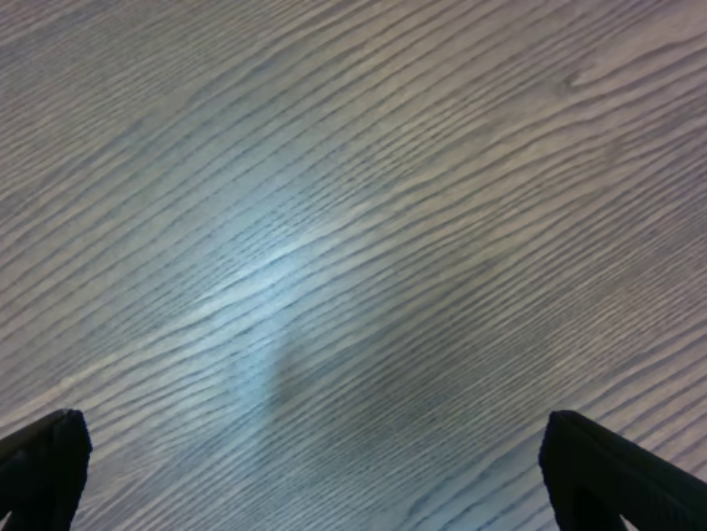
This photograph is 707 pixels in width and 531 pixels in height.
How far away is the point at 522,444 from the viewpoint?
0.940 ft

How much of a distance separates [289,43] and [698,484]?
303mm

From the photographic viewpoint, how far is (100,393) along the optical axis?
0.894 feet

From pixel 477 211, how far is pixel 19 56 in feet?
1.020

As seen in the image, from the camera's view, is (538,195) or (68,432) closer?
(68,432)

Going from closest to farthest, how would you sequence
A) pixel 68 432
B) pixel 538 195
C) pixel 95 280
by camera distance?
pixel 68 432, pixel 95 280, pixel 538 195

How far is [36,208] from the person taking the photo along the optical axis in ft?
0.921

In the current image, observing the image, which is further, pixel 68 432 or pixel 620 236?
pixel 620 236

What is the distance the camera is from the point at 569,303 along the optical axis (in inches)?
11.71

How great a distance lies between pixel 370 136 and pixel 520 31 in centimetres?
11.9

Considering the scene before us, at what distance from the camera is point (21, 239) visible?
10.95 inches

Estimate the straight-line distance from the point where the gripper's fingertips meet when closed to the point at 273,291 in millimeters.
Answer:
196

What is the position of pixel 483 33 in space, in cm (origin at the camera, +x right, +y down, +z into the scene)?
(8.2, -14.8, 31.2)

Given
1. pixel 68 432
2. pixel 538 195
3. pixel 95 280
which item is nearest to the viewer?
pixel 68 432

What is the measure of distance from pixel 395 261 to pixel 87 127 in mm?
212

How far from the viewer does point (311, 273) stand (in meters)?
0.289

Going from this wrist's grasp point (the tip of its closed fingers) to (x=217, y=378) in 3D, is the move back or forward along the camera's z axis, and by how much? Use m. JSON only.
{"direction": "forward", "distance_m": 0.184}

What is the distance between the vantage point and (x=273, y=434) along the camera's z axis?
0.277 meters

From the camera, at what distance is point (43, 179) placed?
0.283m

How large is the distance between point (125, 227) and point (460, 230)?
20.6cm

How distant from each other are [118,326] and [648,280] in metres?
0.321

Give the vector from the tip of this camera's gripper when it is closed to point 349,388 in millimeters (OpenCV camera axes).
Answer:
(7, 38, 189)

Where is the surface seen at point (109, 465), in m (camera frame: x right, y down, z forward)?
(-0.144, 0.118, 0.269)

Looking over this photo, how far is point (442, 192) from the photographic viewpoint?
29.9cm

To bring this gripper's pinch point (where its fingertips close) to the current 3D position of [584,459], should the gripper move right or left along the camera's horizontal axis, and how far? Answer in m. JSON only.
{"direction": "right", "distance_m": 0.048}

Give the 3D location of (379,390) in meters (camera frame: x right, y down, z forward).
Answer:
(0.014, 0.073, 0.284)
